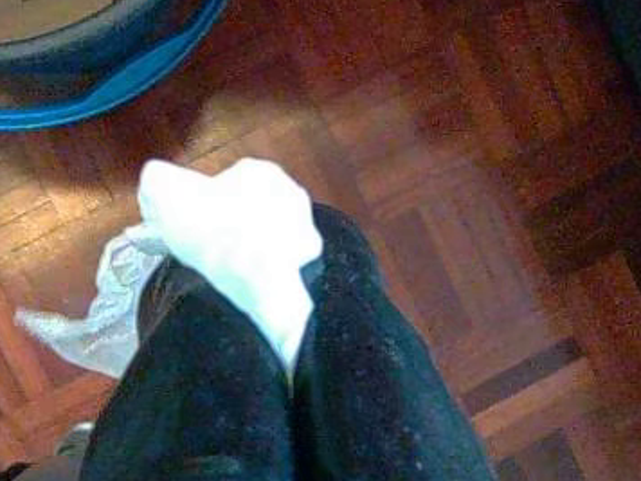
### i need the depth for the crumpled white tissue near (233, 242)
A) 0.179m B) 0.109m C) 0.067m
C

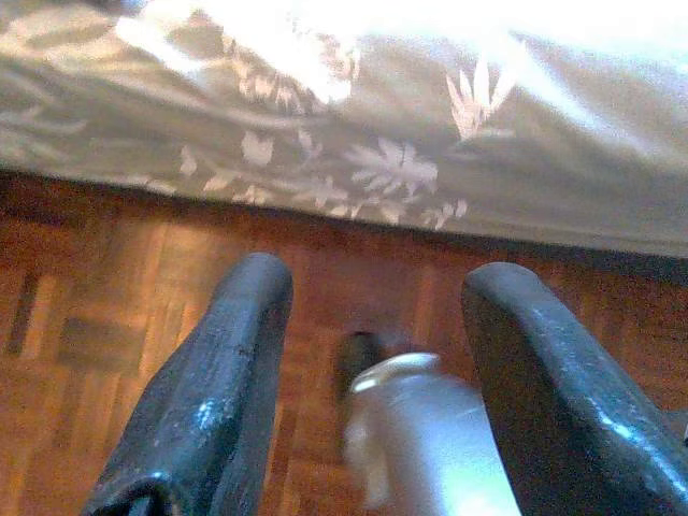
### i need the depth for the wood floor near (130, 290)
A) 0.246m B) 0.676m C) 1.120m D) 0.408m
B

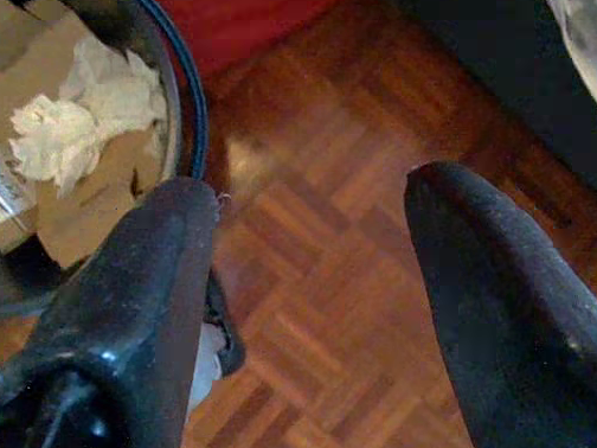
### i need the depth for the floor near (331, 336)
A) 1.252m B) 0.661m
B

